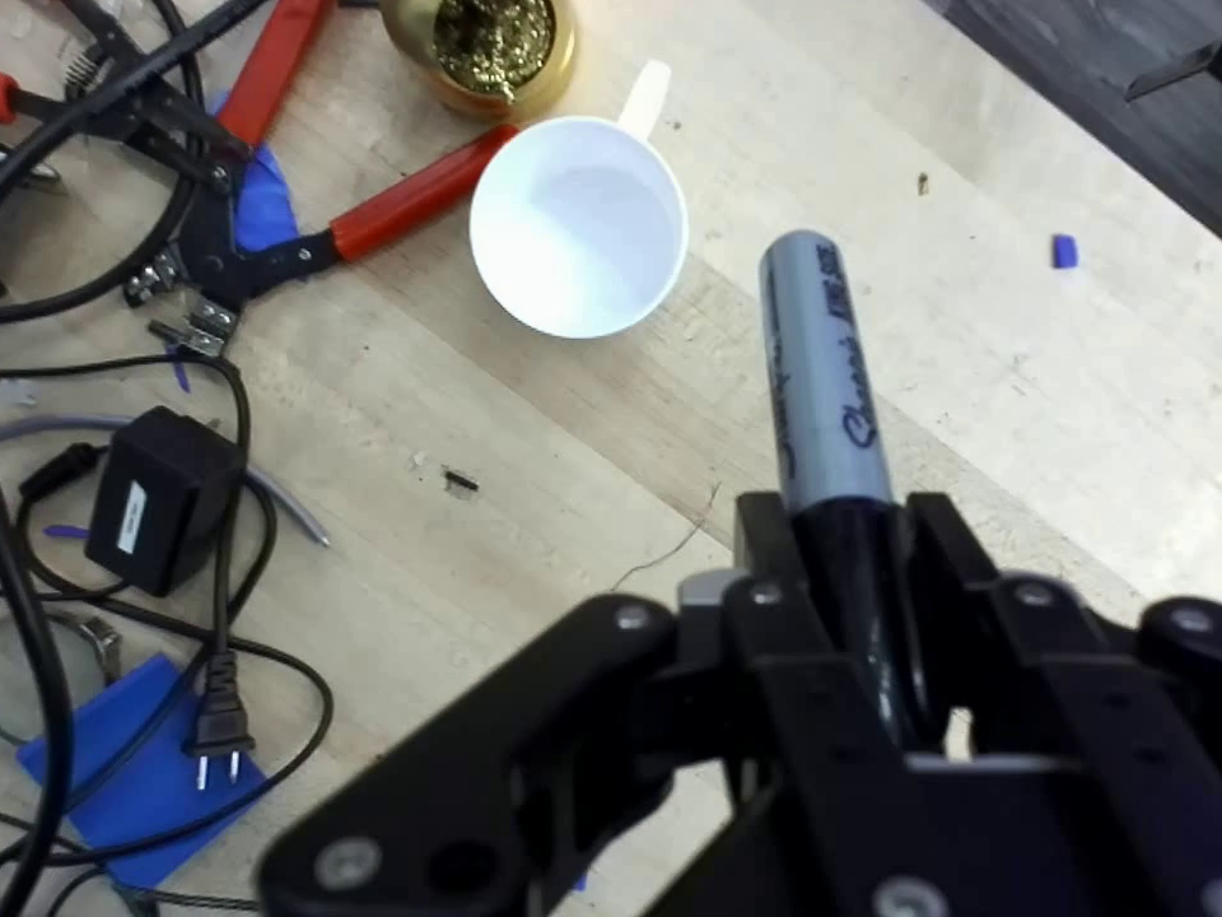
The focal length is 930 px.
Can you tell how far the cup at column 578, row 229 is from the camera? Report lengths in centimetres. 32.5
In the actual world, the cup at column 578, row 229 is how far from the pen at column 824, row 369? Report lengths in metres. 0.167
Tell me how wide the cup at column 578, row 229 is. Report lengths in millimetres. 73
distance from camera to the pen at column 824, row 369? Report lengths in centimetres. 18.4
